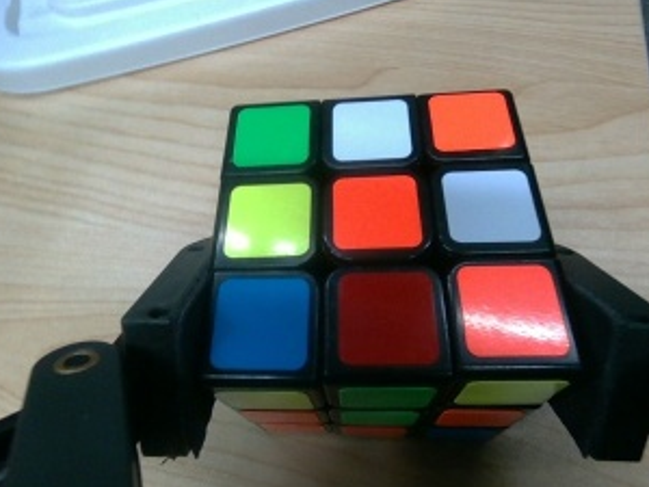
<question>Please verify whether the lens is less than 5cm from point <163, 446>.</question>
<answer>No.</answer>
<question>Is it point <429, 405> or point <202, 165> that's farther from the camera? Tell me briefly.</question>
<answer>In this photo, of point <429, 405> and point <202, 165>, the more distant one is point <202, 165>.</answer>
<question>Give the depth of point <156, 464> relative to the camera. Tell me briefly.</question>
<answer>Point <156, 464> sits 11.5cm from the camera.</answer>
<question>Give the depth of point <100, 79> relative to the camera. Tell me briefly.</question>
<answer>Looking through the camera, point <100, 79> is about 19.0cm away.</answer>
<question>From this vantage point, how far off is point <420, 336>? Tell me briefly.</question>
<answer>Measured from the camera, point <420, 336> is 6.6cm away.</answer>
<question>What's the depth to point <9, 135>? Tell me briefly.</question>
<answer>The distance from the camera to point <9, 135> is 17.8cm.</answer>
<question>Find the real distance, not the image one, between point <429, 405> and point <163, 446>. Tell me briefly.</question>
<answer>In the real scene, point <429, 405> and point <163, 446> are separated by 4.2cm, point to point.</answer>
